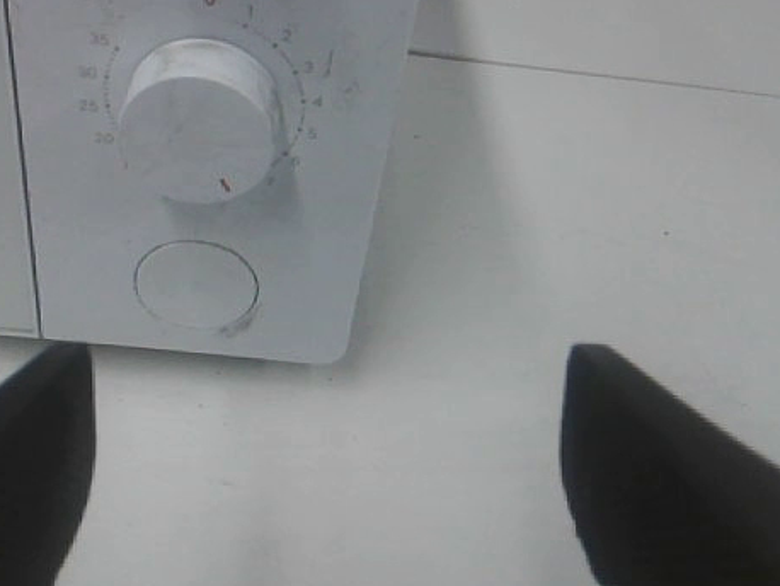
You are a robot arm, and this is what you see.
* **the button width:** 3.6 cm
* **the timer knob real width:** 3.6 cm
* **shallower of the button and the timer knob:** the timer knob
